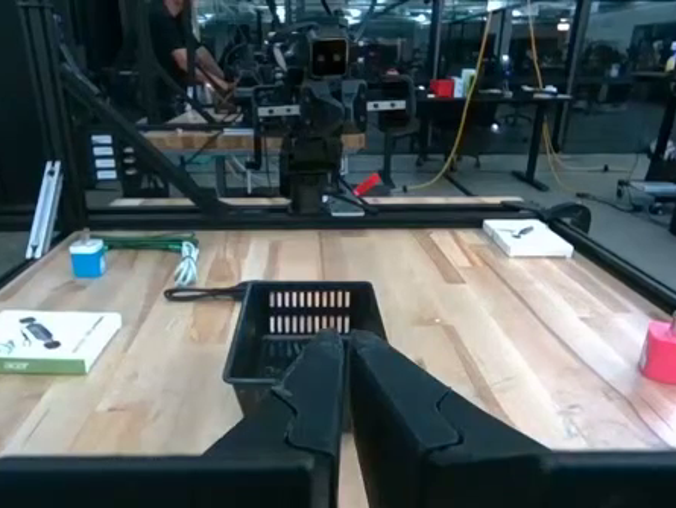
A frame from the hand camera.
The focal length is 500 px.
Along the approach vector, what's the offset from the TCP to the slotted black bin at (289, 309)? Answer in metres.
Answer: The slotted black bin at (289, 309) is 0.318 metres ahead.
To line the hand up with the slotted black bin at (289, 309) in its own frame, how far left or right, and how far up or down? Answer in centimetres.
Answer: In gripper coordinates, pointing the fingers straight at the slotted black bin at (289, 309) calls for a shift of 2.7 centimetres to the left and 13.8 centimetres down.
